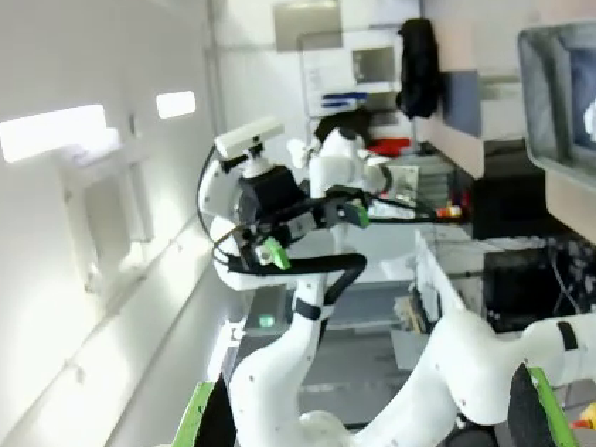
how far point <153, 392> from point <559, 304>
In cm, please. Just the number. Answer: 256
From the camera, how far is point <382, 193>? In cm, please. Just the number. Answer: 213
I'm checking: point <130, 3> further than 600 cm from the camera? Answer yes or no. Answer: No.
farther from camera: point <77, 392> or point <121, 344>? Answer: point <121, 344>
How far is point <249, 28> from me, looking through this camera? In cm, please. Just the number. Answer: 579
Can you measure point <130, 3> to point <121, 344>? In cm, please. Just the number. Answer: 245
